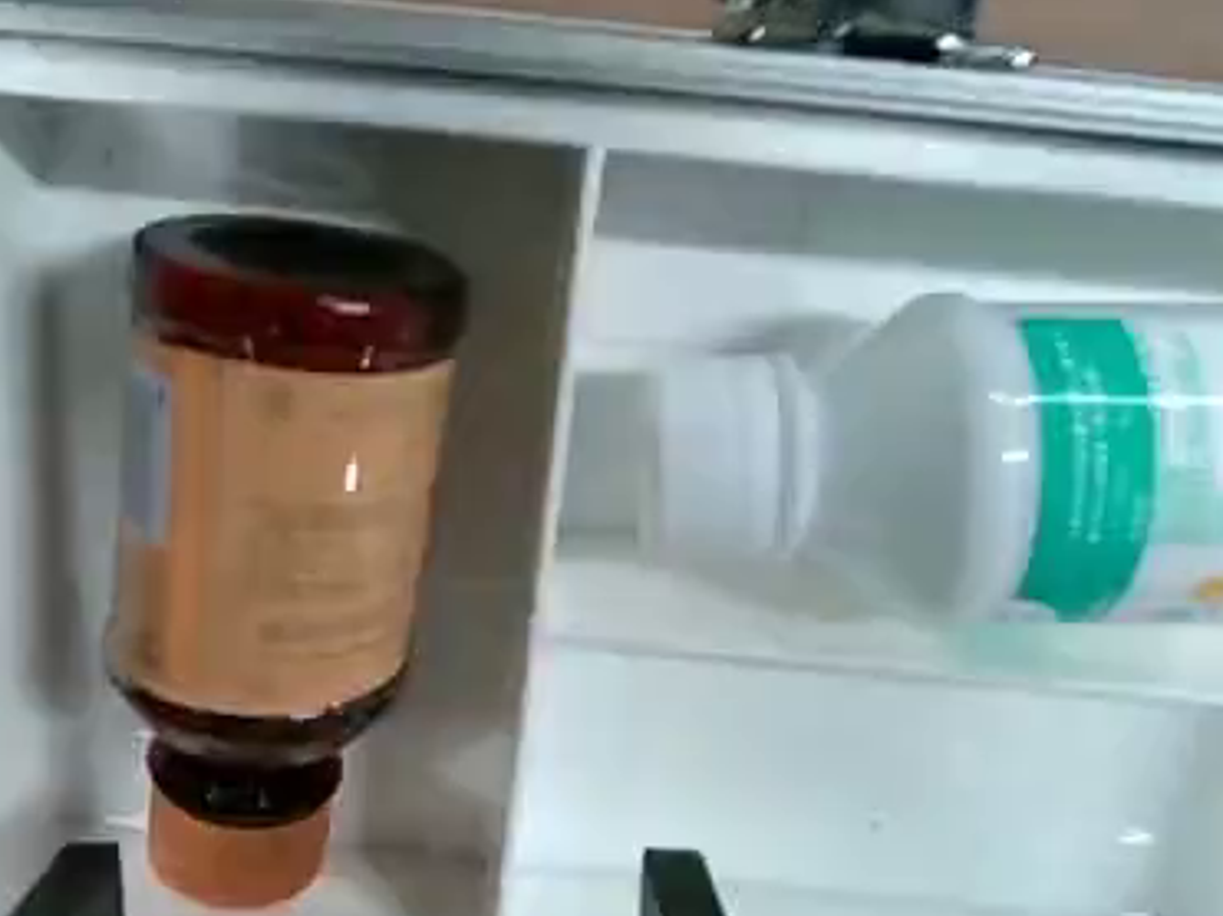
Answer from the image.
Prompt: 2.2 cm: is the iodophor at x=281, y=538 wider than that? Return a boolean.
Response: True

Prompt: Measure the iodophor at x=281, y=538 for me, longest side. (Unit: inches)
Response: It measures roughly 4.0 in.

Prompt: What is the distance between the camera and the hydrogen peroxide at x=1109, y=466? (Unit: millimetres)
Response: Looks like 153 mm.

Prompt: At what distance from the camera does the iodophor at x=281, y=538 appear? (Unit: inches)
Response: It's roughly 6.3 in from the lens.

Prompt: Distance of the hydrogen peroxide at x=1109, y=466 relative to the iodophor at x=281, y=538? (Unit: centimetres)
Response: ~10.1 cm

